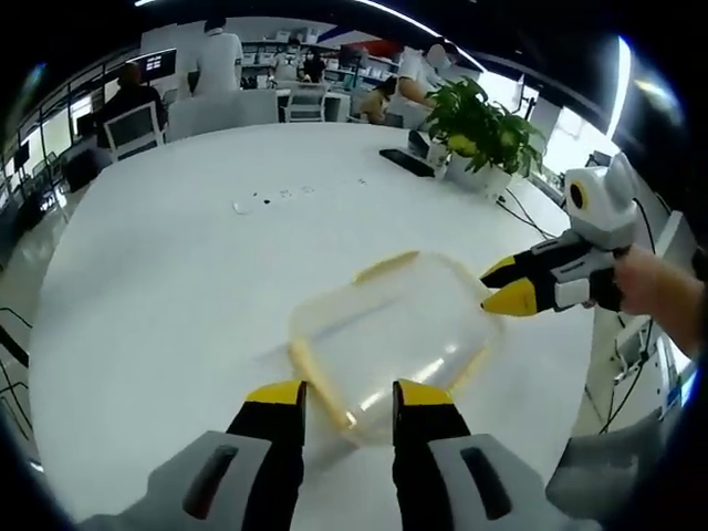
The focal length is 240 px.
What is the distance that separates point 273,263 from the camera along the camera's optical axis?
267 mm

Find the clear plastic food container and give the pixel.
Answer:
(386, 332)

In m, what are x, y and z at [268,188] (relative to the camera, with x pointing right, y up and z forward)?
(-0.146, 0.154, 0.380)

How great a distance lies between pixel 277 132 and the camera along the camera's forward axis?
0.647 meters

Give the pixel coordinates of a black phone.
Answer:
(404,164)

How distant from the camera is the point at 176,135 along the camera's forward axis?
1.850 ft

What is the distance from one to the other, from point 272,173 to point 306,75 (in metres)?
4.248

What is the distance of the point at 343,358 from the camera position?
0.671 ft

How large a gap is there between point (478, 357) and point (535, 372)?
0.112 meters

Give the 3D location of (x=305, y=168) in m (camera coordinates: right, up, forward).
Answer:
(-0.096, 0.229, 0.463)

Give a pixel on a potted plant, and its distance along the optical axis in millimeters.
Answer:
(480, 123), 442 millimeters

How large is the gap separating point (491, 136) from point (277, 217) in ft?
1.851

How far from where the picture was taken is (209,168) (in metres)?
0.412

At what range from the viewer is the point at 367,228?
35.0cm

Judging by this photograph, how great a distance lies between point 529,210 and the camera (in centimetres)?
68.0

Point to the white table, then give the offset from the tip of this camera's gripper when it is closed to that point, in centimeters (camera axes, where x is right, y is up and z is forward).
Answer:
(155,277), offset (-23.7, 4.8, 9.0)

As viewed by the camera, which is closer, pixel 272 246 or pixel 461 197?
pixel 272 246

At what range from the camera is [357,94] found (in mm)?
2066

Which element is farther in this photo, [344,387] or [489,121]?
[489,121]

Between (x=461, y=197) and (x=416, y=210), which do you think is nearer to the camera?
(x=416, y=210)

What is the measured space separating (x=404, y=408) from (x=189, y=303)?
232 millimetres
